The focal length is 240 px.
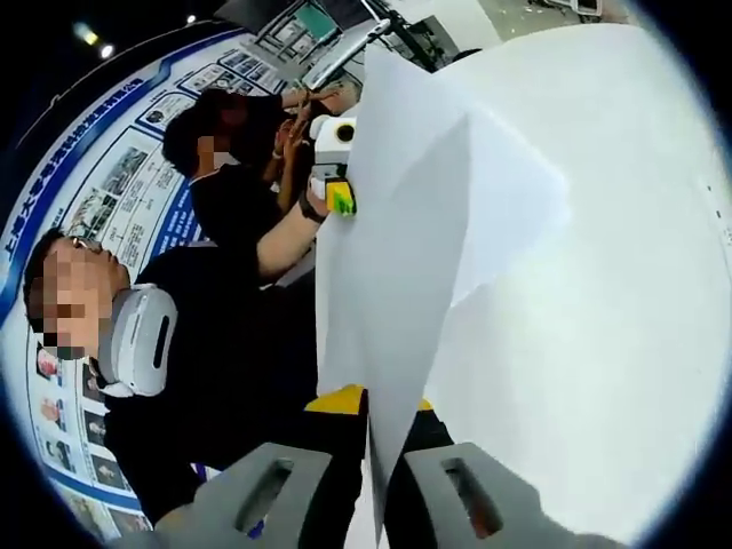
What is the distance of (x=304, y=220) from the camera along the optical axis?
38.8 cm

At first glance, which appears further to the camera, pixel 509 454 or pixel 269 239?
pixel 269 239

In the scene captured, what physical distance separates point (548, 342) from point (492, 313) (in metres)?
0.060

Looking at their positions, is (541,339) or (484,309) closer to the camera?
(541,339)

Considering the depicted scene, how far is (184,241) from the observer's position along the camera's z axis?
116.0cm

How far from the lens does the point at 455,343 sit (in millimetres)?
210

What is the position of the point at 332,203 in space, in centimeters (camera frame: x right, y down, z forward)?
(-3.3, -7.0, 21.6)

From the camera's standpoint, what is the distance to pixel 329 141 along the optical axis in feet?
0.827

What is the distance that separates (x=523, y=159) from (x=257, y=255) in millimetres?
505

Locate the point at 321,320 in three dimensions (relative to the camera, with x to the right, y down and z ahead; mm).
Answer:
(-66, 64, 347)

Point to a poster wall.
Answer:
(114, 195)

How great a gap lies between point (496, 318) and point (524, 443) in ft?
0.393

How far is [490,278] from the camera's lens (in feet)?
0.675

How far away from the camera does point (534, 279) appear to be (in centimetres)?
17.6

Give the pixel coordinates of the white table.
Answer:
[618,343]

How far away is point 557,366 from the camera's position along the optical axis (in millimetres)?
141

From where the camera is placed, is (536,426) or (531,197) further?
(531,197)

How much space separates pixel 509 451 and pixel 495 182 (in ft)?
0.855

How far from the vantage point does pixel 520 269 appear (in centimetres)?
18.7
